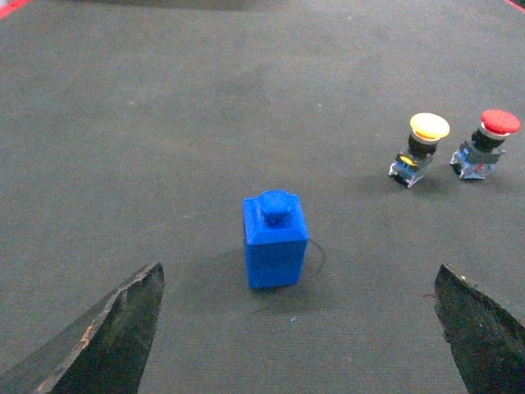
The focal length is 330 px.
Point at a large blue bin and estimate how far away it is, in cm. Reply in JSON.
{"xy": [276, 231], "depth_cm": 24.0}
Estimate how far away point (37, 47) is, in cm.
61.6
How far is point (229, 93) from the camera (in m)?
0.53
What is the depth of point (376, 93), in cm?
55.4
